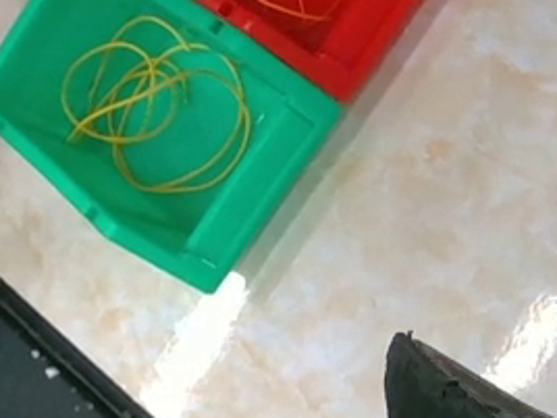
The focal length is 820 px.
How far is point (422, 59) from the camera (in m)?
0.423
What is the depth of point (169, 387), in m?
0.470
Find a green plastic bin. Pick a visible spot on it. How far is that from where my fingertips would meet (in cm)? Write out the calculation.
Where the fingertips would meet: at (168, 355), depth ~ 14.9 cm
Green plastic bin: at (67, 3), depth ~ 47.1 cm
Forward = object depth - fingertip depth = 47.1 - 14.9 = 32.2 cm
Right of the fingertips ~ -6.7 cm
Down from the fingertips ~ -16.0 cm
Distance = sqrt(forward**2 + right**2 + down**2) = sqrt(32.2**2 + (-6.7)**2 + (-16.0)**2) = 36.6 cm
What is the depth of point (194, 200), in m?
0.477
